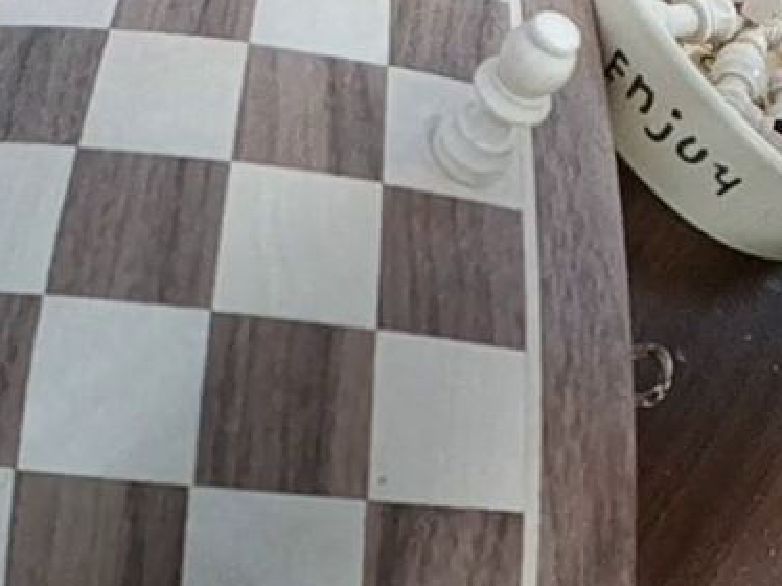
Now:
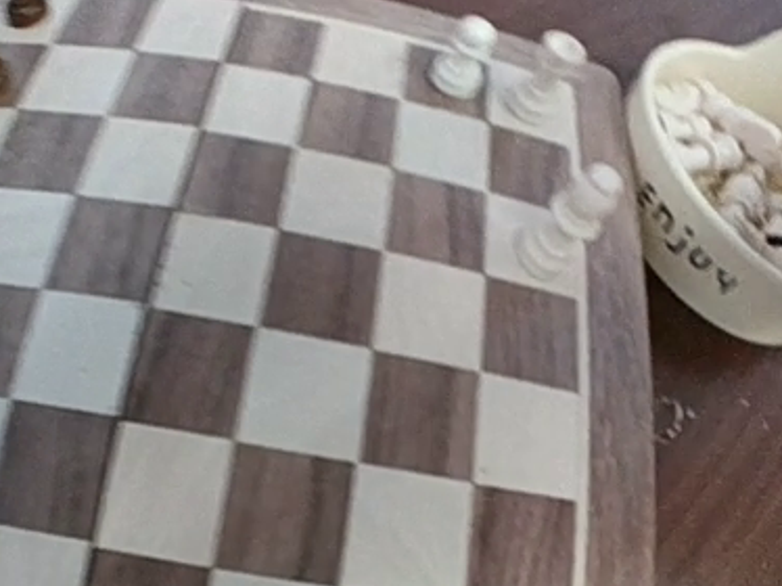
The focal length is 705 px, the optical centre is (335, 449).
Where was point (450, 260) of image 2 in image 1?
[331, 167]
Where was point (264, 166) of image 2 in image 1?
[64, 61]
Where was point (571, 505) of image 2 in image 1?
[517, 519]
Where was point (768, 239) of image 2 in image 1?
[777, 125]
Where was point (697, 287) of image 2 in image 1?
[686, 187]
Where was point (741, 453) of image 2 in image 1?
[745, 405]
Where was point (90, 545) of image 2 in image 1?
out of view
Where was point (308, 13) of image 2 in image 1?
out of view
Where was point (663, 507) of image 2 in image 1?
[646, 487]
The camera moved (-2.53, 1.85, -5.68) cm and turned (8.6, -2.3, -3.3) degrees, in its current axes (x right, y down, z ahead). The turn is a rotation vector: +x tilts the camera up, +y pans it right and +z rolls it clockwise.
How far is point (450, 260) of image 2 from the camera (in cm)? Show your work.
Same point in image 1: (331, 167)
Lens distortion: too large to triangulate
Estimated depth ≈ 19.2 cm
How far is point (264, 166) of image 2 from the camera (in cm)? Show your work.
Same point in image 1: (64, 61)
Lens distortion: too large to triangulate
Estimated depth ≈ 19.0 cm
